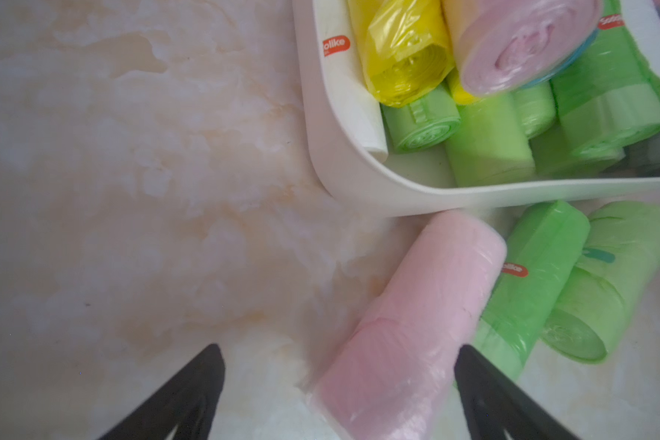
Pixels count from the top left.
1. Leave the rightmost of the two items and take the other. Which one gets taken, the pink trash-bag roll at (385, 383) or the paler green roll at (633, 228)?
the pink trash-bag roll
2. Suppose the paler green roll at (633, 228) stays put and the pink trash-bag roll at (385, 383) is blown away from it. Would the pink trash-bag roll at (385, 383) drift to the right in the photo?
no
3. If a function returns true when its first argument is farther from the camera, does `check(the paler green roll at (633, 228), the pink trash-bag roll at (385, 383))` return true?
yes
